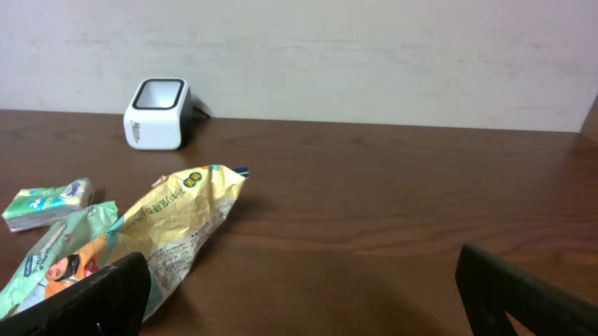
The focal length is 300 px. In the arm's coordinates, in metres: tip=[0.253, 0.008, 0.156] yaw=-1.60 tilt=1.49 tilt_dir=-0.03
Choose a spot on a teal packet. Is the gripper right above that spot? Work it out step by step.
Teal packet: at (73, 231)
Spot straight below the gripper: below the image
Offset right in the image: about -0.203 m
Offset up in the image: about 0.142 m
Image right, in the arm's axes = (cos(yaw), sin(yaw)) = (cos(-1.60), sin(-1.60)) = (-0.029, -1.000)
Image up, in the arm's axes = (-sin(yaw), cos(yaw)) = (1.000, -0.029)
Move = offset right * image right + offset up * image up = -0.203 * (-0.029, -1.000) + 0.142 * (1.000, -0.029) = (0.148, 0.199) m
Goal = tip + move = (0.253, 0.008) + (0.148, 0.199) = (0.401, 0.207) m
Length of the move = sqrt(0.148^2 + 0.199^2) = 0.248 m
Lined up (within 0.02 m)? 0.248 >= 0.02, so no
